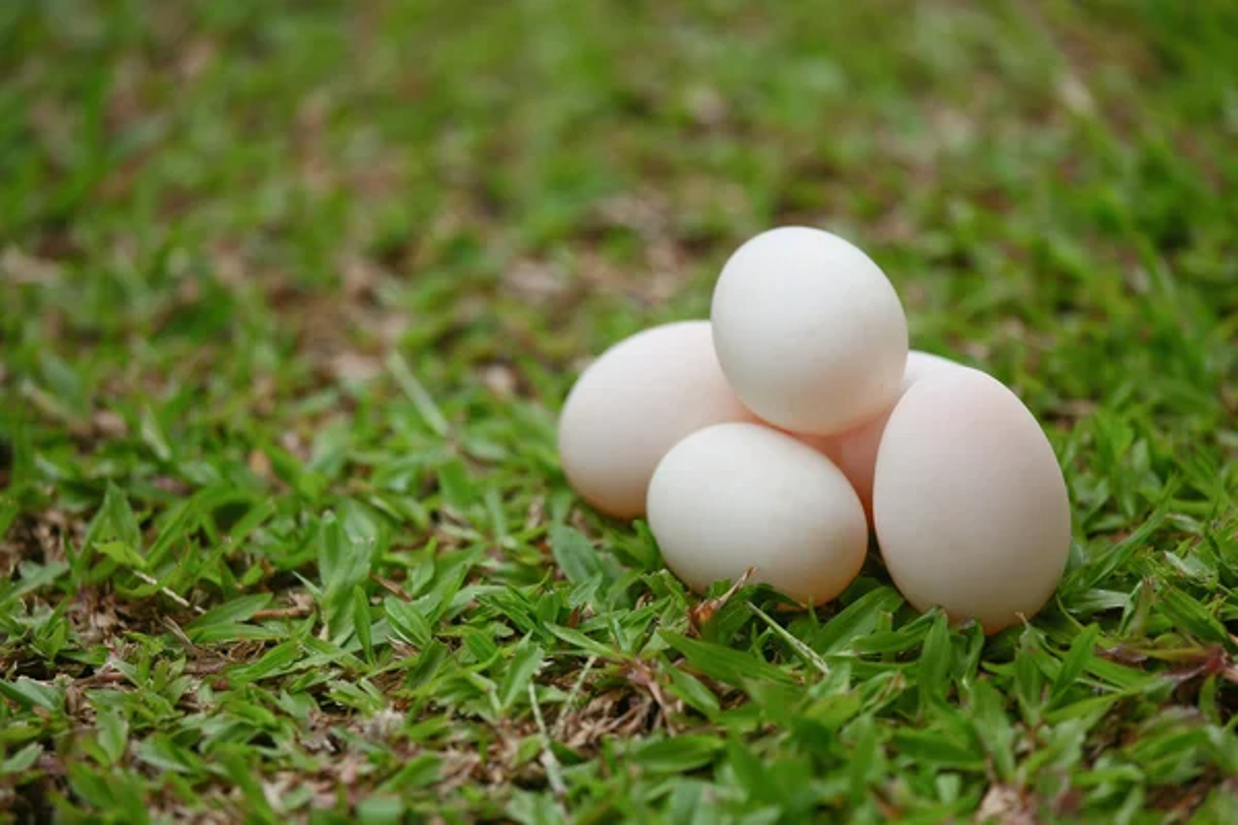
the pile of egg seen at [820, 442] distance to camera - 42 centimeters
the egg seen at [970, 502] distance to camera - 38 centimeters
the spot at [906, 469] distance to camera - 39 centimeters
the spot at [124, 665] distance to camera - 41 centimeters
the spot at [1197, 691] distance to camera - 39 centimeters
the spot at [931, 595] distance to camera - 39 centimeters
